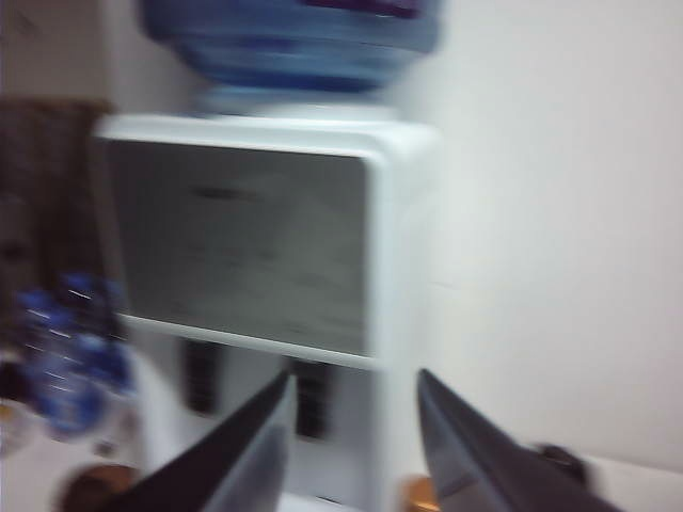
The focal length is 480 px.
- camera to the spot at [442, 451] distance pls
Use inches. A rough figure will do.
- around 3 in
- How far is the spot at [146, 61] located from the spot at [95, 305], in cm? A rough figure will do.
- around 34 cm
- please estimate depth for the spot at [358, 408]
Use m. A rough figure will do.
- around 0.44 m
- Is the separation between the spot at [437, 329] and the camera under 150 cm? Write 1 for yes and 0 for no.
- 1
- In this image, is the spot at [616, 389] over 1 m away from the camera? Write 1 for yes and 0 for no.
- 0
